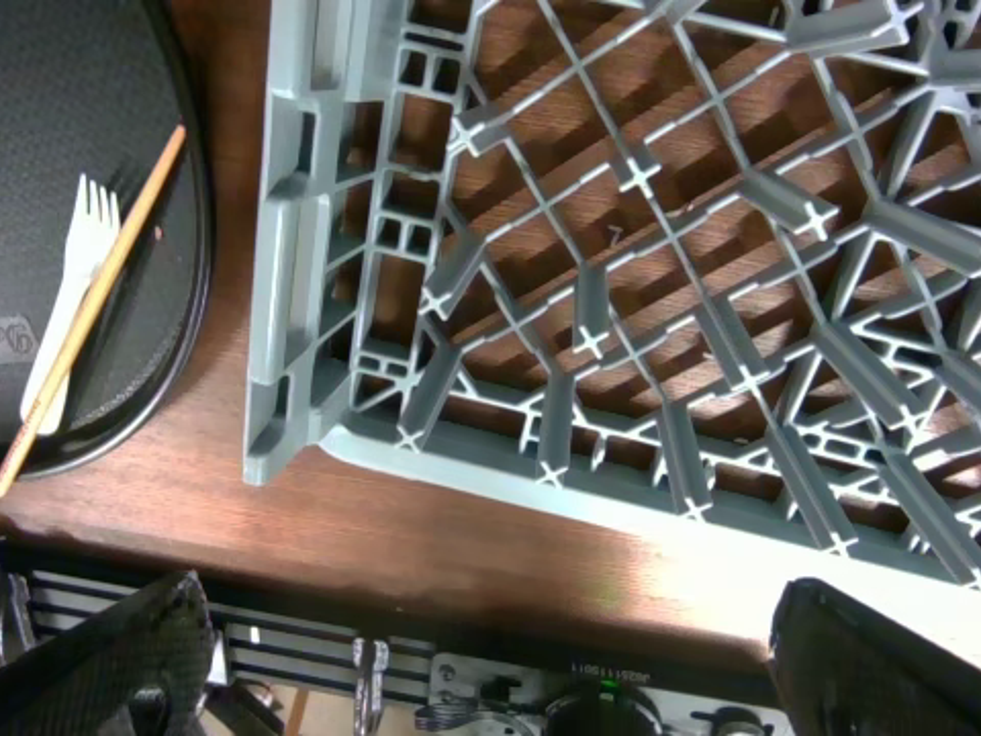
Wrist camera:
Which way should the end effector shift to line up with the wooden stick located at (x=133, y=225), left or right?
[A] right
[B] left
B
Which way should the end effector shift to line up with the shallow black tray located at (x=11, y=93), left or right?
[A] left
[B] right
A
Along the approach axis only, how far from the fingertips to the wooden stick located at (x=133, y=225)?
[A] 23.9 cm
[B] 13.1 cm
A
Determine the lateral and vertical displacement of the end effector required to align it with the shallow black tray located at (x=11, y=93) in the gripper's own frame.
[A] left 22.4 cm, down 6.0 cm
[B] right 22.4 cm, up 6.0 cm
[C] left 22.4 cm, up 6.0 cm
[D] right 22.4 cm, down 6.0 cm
C
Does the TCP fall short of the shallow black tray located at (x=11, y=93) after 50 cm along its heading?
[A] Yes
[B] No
B
